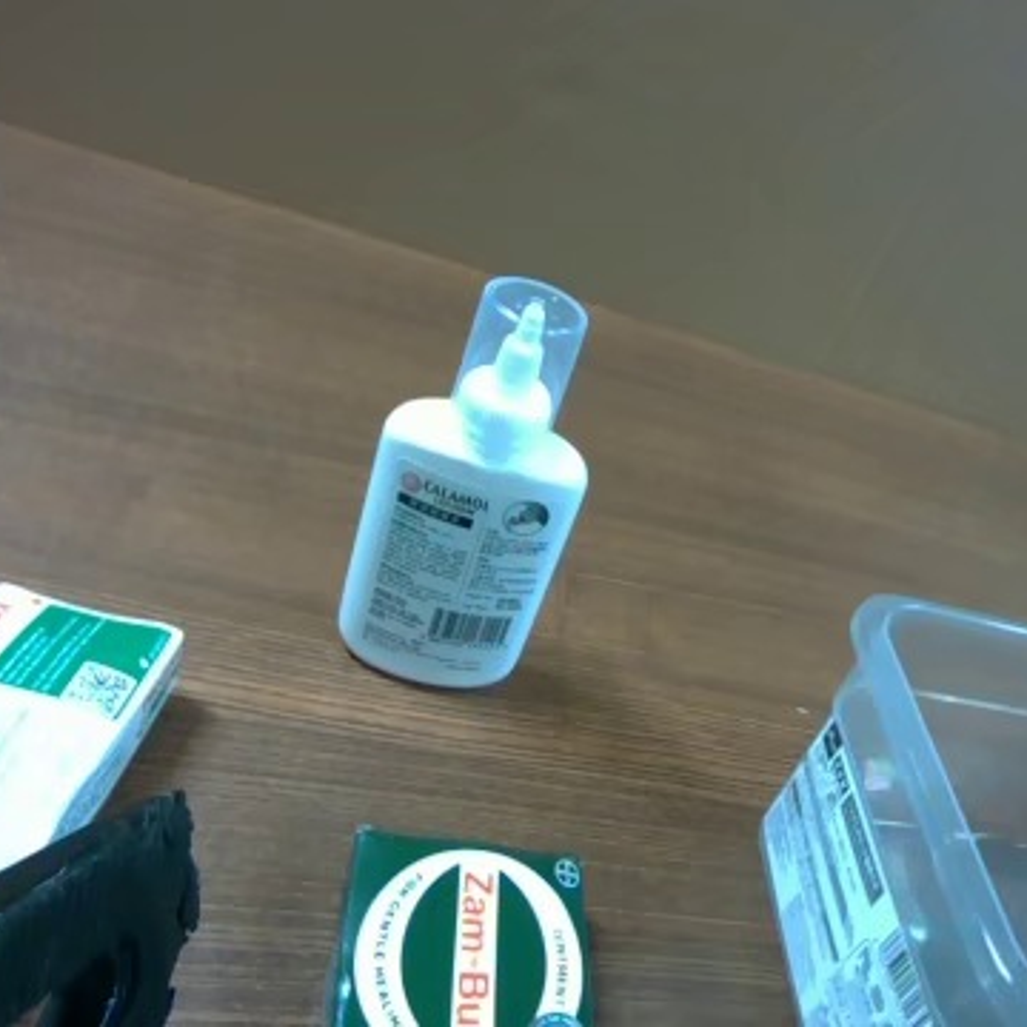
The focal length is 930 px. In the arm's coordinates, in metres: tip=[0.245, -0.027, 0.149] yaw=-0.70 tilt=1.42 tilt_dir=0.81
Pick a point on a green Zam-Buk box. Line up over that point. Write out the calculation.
Green Zam-Buk box: at (463, 925)
Going straight down, the gripper lands: below the picture
Error right in the picture ≈ 0.004 m
Error up in the picture ≈ 0.068 m
Picture right, in the arm's axes = (cos(yaw), sin(yaw)) = (cos(-0.70), sin(-0.70)) = (0.765, -0.644)
Picture up, in the arm's axes = (-sin(yaw), cos(yaw)) = (0.644, 0.765)
Move = error right × picture right + error up × picture up = 0.004 × (0.765, -0.644) + 0.068 × (0.644, 0.765) = (0.047, 0.049) m
Goal = tip + move = (0.245, -0.027) + (0.047, 0.049) = (0.292, 0.022) m
Distance to move = √(0.047² + 0.049²) = 0.068 m
Lined up already (within 0.02 m)? 0.068 ≥ 0.02, so no
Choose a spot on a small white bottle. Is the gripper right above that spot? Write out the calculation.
Small white bottle: at (477, 489)
Going straight down, the gripper lands: below the picture
Error right in the picture ≈ -0.023 m
Error up in the picture ≈ 0.162 m
Picture right, in the arm's axes = (cos(yaw), sin(yaw)) = (cos(-0.70), sin(-0.70)) = (0.765, -0.644)
Picture up, in the arm's axes = (-sin(yaw), cos(yaw)) = (0.644, 0.765)
Move = error right × picture right + error up × picture up = -0.023 × (0.765, -0.644) + 0.162 × (0.644, 0.765) = (0.087, 0.139) m
Goal = tip + move = (0.245, -0.027) + (0.087, 0.139) = (0.332, 0.112) m
Distance to move = √(0.087² + 0.139²) = 0.164 m
Lined up (within 0.02 m)? 0.164 ≥ 0.02, so no
